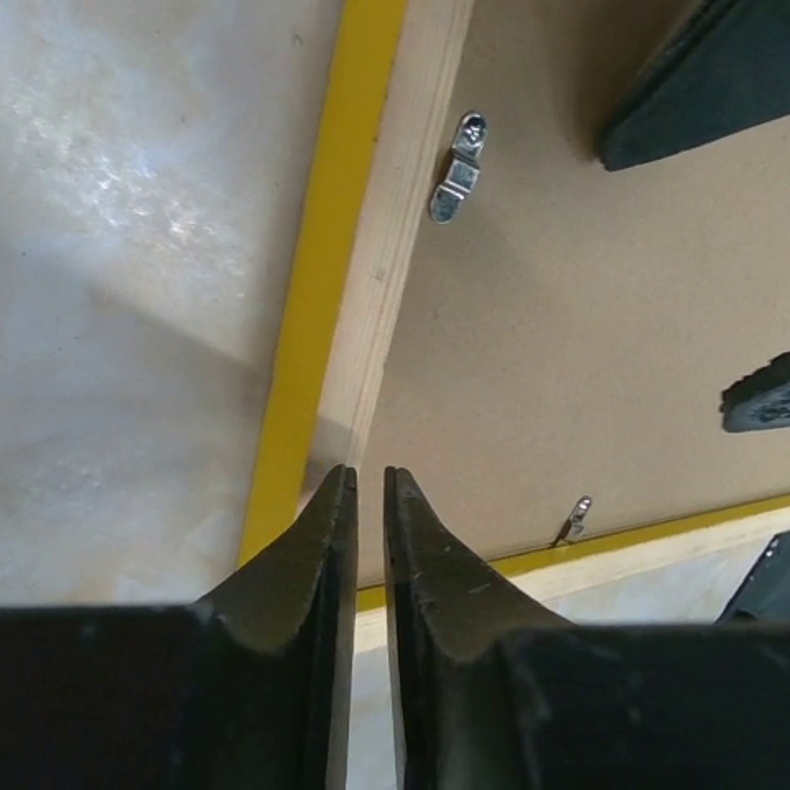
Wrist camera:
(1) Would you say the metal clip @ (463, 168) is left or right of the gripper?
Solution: Right.
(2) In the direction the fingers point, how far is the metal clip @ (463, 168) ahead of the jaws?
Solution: 55 millimeters.
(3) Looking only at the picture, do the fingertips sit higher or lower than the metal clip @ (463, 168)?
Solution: Lower.
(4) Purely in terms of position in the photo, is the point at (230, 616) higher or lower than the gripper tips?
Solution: Lower.
